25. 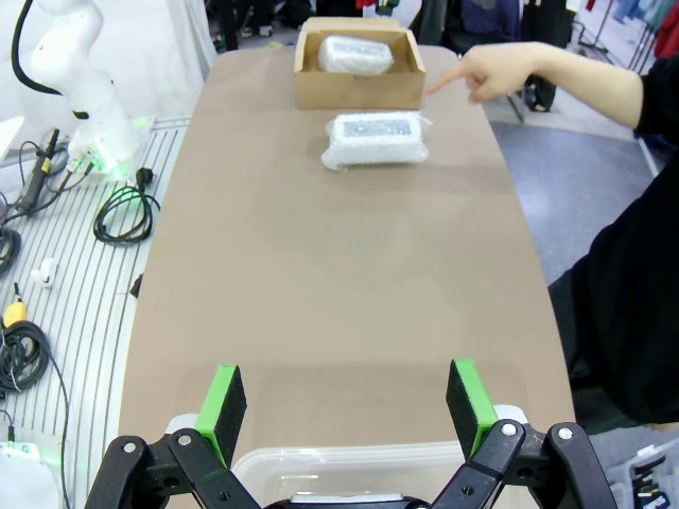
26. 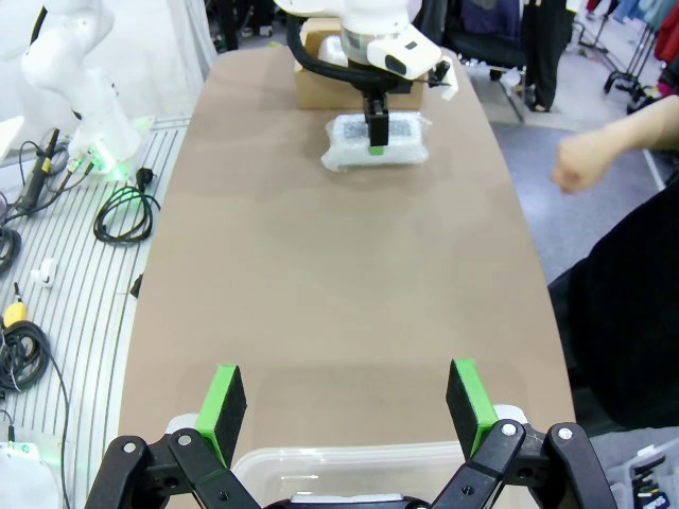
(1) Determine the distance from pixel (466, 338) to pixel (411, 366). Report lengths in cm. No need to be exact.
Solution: 8 centimetres
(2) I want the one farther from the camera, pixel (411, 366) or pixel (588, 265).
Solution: pixel (588, 265)
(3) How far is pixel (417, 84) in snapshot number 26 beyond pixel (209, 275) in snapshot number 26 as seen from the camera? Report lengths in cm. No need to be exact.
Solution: 13 centimetres
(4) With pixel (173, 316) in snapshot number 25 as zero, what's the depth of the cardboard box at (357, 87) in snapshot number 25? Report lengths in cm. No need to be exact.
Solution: 17 centimetres
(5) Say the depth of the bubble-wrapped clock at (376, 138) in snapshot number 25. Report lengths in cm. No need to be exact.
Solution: 59 centimetres
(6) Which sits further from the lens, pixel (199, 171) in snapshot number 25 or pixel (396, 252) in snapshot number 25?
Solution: pixel (199, 171) in snapshot number 25
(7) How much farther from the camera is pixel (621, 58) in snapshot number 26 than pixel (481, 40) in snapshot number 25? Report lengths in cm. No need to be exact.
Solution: 96 centimetres
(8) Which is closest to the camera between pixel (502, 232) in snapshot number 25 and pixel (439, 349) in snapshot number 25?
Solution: pixel (439, 349) in snapshot number 25
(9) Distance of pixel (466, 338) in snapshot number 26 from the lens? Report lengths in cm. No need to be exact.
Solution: 48 centimetres
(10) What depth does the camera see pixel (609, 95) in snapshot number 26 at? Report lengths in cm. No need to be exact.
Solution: 243 centimetres
